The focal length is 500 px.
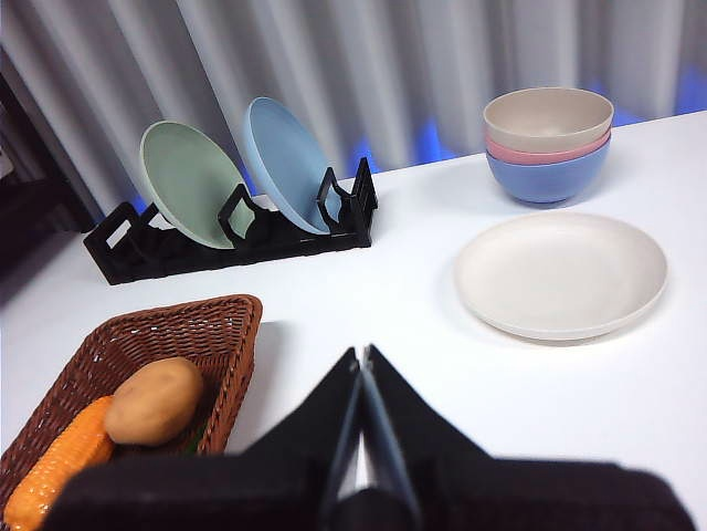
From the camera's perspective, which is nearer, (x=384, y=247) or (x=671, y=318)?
(x=671, y=318)

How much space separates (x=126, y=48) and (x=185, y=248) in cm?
33.4

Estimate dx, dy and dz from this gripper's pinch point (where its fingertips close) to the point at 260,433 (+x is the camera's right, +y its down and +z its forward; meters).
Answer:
(-0.092, 0.121, 0.323)

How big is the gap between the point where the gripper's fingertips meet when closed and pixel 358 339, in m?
0.398

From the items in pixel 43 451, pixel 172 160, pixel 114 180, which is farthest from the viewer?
pixel 114 180

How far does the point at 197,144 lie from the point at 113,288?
23.9 cm

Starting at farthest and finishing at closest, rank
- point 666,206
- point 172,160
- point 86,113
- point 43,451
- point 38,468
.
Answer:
1. point 86,113
2. point 172,160
3. point 666,206
4. point 43,451
5. point 38,468

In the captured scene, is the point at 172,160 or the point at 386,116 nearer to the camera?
the point at 172,160

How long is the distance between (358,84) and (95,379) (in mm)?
544

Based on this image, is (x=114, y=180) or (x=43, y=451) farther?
(x=114, y=180)

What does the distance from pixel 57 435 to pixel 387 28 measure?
63.2cm

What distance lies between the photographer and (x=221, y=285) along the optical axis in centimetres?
65.9

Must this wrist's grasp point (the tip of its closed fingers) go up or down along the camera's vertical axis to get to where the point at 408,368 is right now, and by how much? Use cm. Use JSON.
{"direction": "down", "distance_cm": 6.9}

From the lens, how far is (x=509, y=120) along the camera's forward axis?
66.1 centimetres

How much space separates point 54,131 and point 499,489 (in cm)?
95.8

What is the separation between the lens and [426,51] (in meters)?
0.736

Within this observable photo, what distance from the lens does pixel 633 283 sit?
47.6 centimetres

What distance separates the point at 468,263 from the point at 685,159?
0.345 meters

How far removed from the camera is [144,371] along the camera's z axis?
432 millimetres

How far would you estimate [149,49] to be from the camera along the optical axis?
0.752 m

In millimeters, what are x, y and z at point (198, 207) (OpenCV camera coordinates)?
(-225, -77, 683)

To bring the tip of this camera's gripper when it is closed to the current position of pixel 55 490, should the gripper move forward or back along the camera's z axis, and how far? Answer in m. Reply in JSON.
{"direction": "forward", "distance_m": 0.245}

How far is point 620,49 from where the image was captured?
0.713 meters

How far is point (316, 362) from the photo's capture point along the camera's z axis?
1.653 feet

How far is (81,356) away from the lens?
0.492 m

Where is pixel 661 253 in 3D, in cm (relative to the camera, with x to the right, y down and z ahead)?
(28.2, -1.0, 47.3)

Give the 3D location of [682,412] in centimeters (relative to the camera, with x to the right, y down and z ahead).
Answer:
(23.8, 11.0, 37.2)
